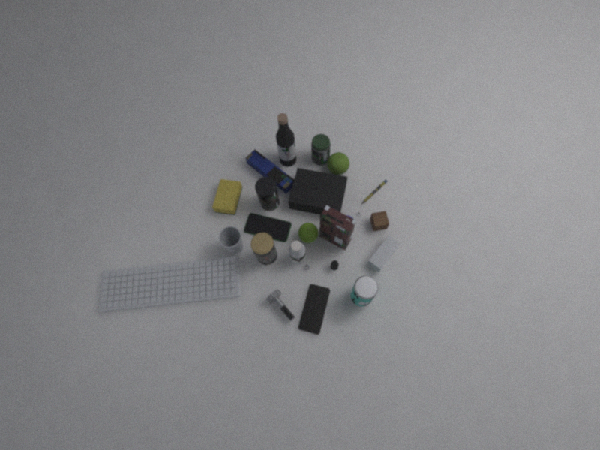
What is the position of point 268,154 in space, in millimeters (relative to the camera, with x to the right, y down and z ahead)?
(-112, -255, 1285)

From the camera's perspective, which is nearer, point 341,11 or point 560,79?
point 560,79

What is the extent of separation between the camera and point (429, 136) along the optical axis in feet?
4.206

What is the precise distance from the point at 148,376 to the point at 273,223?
1.891 feet

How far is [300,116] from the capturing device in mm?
1342

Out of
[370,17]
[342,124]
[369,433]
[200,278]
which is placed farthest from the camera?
[370,17]

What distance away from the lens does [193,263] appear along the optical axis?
3.701ft

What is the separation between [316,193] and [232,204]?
0.277 metres

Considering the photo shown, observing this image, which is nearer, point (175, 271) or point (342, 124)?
point (175, 271)

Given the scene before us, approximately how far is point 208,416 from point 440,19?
1700mm

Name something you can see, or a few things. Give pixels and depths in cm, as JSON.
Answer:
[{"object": "sponge", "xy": [227, 196], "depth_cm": 118.6}, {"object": "bottle", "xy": [286, 142], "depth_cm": 112.8}, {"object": "can", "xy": [364, 290], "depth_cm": 96.4}, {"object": "box", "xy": [336, 227], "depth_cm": 100.9}]

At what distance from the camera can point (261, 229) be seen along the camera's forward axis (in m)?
1.167

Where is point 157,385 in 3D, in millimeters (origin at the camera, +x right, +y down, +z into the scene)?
(-404, 453, 1012)

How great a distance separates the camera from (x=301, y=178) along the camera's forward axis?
3.866 ft

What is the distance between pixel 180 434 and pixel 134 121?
3.572ft

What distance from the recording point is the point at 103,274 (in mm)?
1128

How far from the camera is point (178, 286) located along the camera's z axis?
1100 millimetres

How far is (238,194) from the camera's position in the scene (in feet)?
3.954
